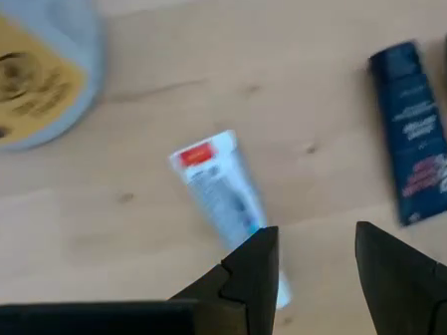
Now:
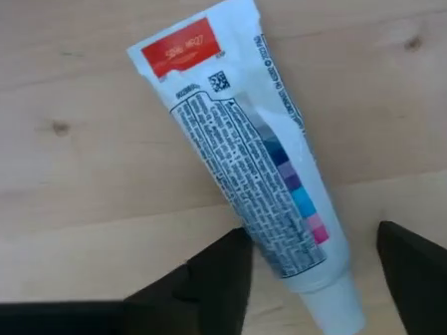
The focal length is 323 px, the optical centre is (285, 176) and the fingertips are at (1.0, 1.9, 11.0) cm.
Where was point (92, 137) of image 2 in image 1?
[143, 201]
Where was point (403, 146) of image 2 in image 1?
[309, 201]
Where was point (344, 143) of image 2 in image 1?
[277, 202]
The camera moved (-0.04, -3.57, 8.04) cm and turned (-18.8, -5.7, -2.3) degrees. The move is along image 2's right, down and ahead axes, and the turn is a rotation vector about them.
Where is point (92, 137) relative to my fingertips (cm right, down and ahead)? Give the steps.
Match in image 1: (143, 201)
Lens distortion: small
Without the rotation = (143, 201) rotated by (18.8, 5.7, 2.3) degrees = (178, 89)
Disparity in x = 178 − 92 = 86 px
Pixels from centre = 178 − 285 = -107 px
Depth = (focal length × move right − pixels from centre × move ahead) ÷ disparity = (323 × (-0.04) − (-107) × 8.04) ÷ 86 = (-12.92 − (-860.28)) ÷ 86 = 847.36 ÷ 86 = 9.9 cm
Right of the camera = (x − centre x) × depth ÷ focal length = (92 − 285) × 9.9 ÷ 323 = -5.9 cm
Down from the camera = (y − centre y) × depth ÷ focal length = (137 − 176) × 9.9 ÷ 323 = -1.2 cm
Offset = (right, down, depth) − fingertips = (-5.9, -1.2, 9.9) − (1.0, 1.9, 11.0) = (-6.9, -3.1, -1.1) cm
Between the fingers? no
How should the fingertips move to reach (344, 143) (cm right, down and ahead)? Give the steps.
Match in image 1: (277, 202)
Lens distortion: small
Without the rotation = (277, 202) rotated by (18.8, 5.7, 2.3) degrees = (311, 94)
Disparity in y = 94 − 143 = -49 px
Pixels from centre = 94 − 176 = -82 px
Depth = (focal length × move down − pixels from centre × move ahead) ÷ disparity = (323 × (-3.57) − (-82) × 8.04) ÷ (-49) = (-1153.11 − (-659.28)) ÷ (-49) = -493.83 ÷ (-49) = 10.1 cm
Right of the camera = (x − centre x) × depth ÷ focal length = (344 − 285) × 10.1 ÷ 323 = 1.8 cm
Down from the camera = (y − centre y) × depth ÷ focal length = (143 − 176) × 10.1 ÷ 323 = -1.0 cm
Offset = (right, down, depth) − fingertips = (1.8, -1.0, 10.1) − (1.0, 1.9, 11.0) = (0.8, -2.9, -0.9) cm
Between the fingers? no
